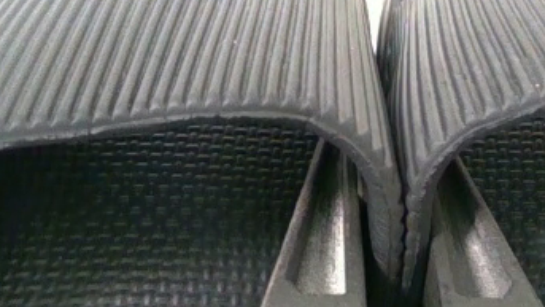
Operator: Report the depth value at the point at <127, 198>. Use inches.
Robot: 4.4 in
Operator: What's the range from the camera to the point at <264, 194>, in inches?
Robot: 4.5 in
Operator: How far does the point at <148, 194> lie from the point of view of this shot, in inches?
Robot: 4.4 in
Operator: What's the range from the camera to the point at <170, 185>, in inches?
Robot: 4.5 in
